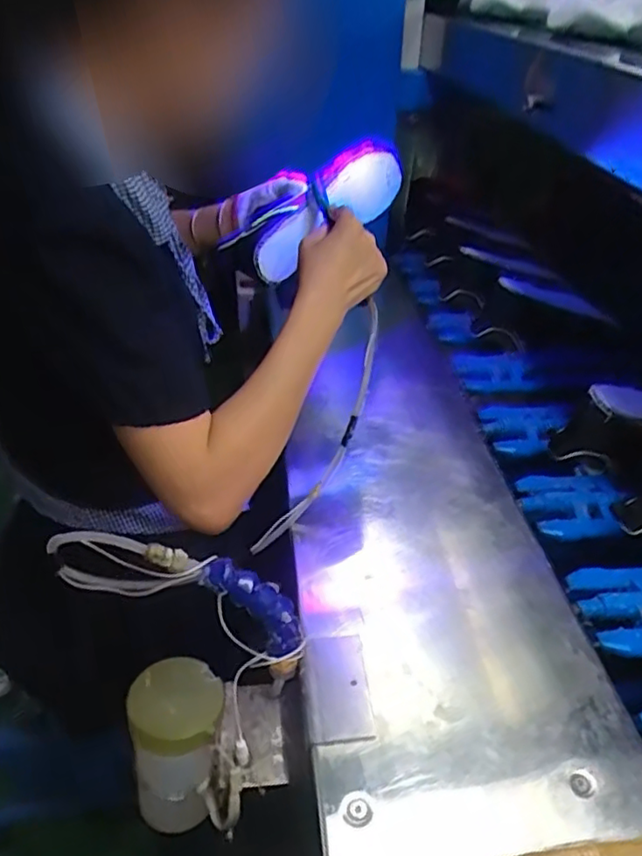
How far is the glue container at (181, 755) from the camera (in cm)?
51.3
